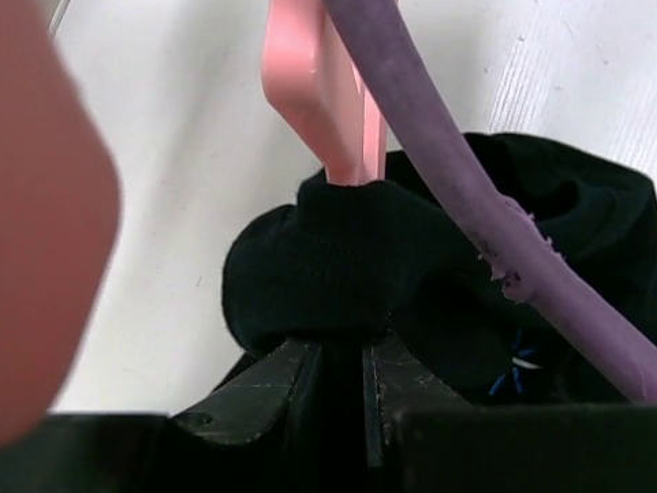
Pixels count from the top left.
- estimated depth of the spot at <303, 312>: 5.0 inches
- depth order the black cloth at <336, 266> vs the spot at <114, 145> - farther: the spot at <114, 145>
